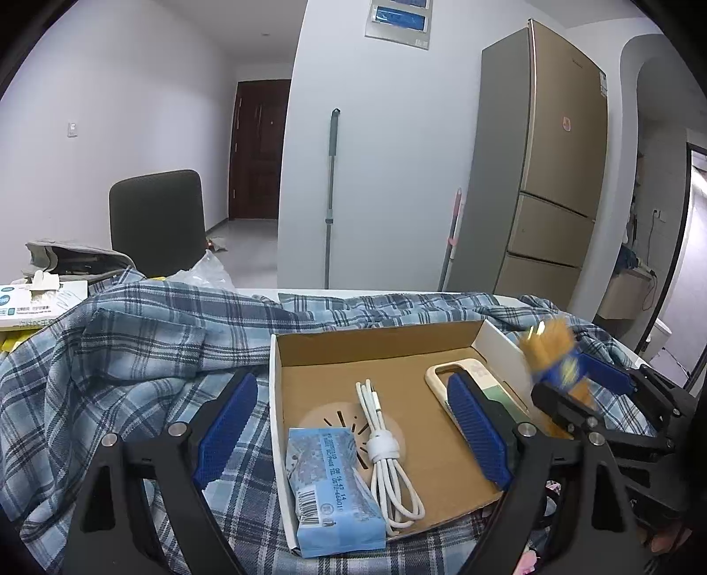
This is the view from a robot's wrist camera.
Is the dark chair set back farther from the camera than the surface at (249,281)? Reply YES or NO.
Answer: NO
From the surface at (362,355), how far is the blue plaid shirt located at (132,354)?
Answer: The Euclidean distance from the surface at (362,355) to the blue plaid shirt located at (132,354) measures 0.221m.
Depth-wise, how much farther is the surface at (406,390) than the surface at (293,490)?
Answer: The distance from the camera to the surface at (406,390) exceeds that to the surface at (293,490) by 0.132m.
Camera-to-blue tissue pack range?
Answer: Along the camera's viewing axis, the blue tissue pack is 0.107m out.
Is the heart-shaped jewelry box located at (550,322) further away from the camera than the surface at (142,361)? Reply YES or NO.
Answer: This image doesn't seem to have a heart-shaped jewelry box in it.
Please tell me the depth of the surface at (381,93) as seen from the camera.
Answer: The camera is separated from the surface at (381,93) by 1.023m.
